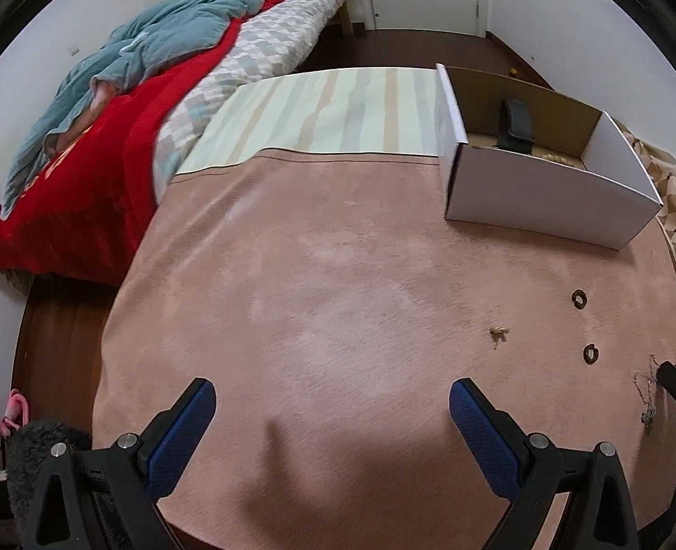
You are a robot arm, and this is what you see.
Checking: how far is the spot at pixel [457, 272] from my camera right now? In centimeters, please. 16.9 centimeters
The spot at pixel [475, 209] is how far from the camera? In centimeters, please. 17.0 centimeters
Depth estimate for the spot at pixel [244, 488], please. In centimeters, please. 12.6 centimeters
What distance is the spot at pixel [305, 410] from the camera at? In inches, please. 5.7 inches
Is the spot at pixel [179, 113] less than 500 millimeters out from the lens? yes
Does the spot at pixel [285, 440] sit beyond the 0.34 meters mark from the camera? no
